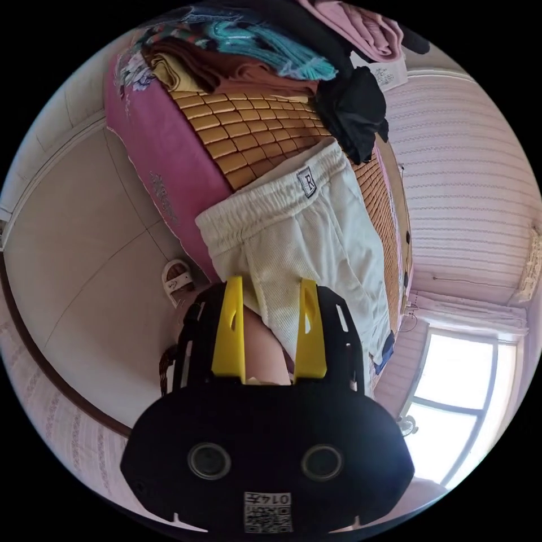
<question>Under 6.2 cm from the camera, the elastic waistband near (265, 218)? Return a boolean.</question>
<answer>False</answer>
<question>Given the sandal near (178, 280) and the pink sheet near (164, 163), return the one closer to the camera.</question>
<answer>pink sheet</answer>
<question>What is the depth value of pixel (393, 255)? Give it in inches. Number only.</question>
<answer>24.3</answer>
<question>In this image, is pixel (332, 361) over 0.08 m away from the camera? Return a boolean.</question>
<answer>False</answer>
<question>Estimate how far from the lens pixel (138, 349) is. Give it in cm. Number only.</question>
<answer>38.6</answer>
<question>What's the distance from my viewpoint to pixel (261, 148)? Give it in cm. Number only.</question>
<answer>15.7</answer>
